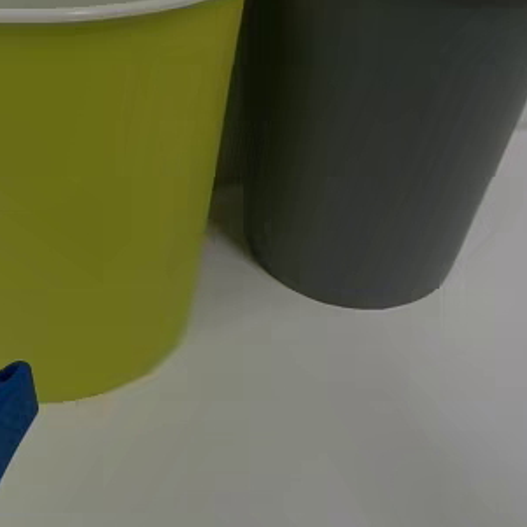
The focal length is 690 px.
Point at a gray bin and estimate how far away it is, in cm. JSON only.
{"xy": [379, 77], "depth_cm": 35.4}
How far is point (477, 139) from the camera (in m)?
0.39
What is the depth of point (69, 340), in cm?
34.5
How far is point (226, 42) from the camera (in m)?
0.30
